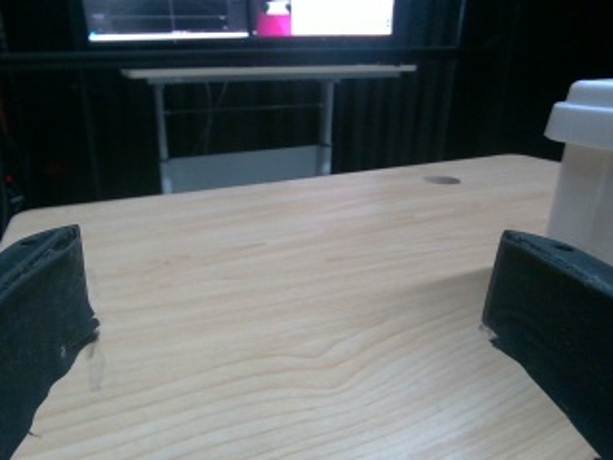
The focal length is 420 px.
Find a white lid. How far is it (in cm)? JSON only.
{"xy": [604, 117], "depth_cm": 20.4}
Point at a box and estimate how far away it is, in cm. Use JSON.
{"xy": [604, 175], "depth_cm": 21.3}
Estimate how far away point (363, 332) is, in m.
0.26
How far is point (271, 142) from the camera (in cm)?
207.0
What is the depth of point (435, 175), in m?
0.62
